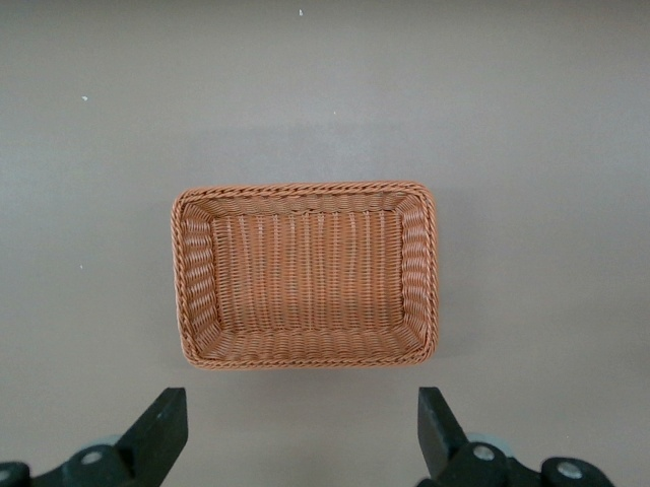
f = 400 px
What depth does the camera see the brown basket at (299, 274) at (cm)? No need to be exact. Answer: 57 cm
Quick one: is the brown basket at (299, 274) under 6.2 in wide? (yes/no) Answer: no
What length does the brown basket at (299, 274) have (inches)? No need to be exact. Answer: 13 in
